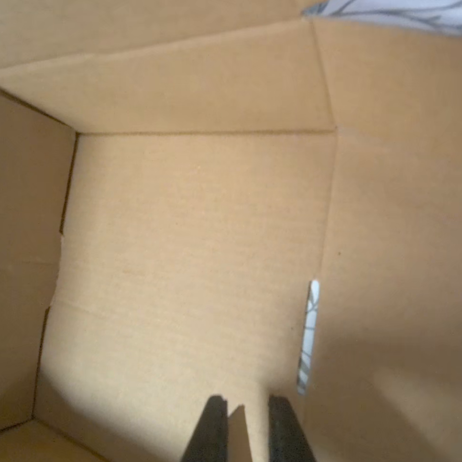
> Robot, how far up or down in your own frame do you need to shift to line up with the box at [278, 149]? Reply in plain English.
Estimate: 0.059 m up.
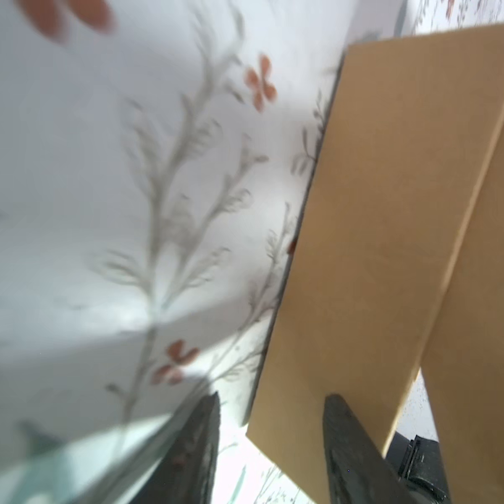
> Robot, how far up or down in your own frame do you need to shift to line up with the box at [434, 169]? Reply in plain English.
Estimate: 0.071 m up.
